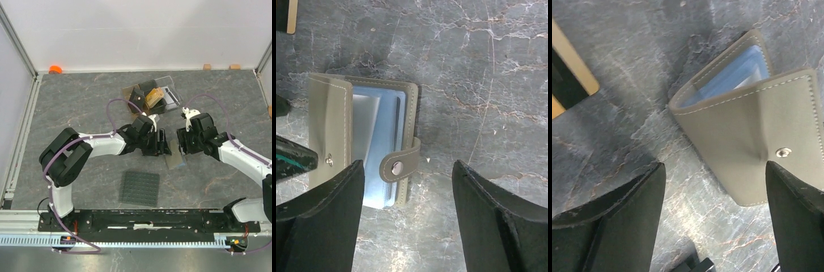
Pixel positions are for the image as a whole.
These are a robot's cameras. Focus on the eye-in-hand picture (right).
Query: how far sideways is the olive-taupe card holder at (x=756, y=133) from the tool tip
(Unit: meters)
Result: My estimate is 0.024 m to the right.
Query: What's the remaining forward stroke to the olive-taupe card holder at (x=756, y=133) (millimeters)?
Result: I'd say 8 mm.
